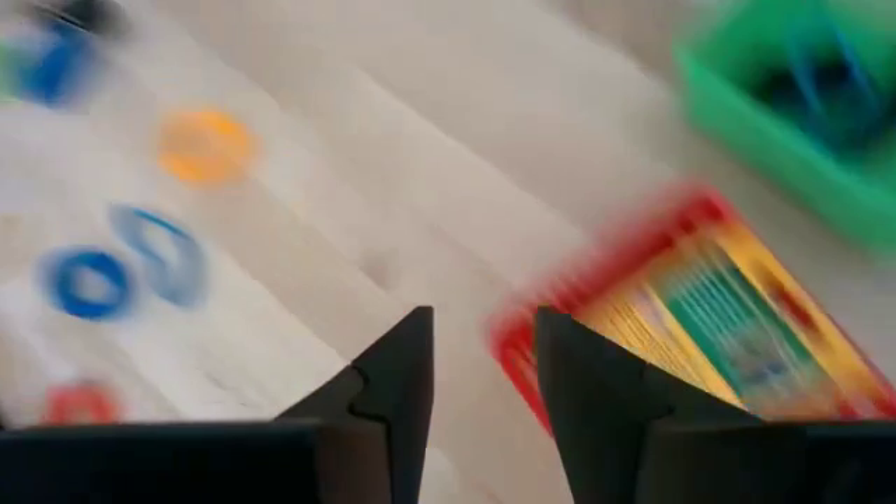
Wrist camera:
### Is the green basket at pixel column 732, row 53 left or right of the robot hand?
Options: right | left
right

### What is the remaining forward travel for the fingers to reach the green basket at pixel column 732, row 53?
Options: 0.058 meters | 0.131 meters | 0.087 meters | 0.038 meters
0.131 meters

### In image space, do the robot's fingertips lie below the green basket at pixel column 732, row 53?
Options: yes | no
yes

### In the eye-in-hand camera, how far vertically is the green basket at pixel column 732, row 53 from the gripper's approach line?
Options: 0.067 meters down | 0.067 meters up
0.067 meters up

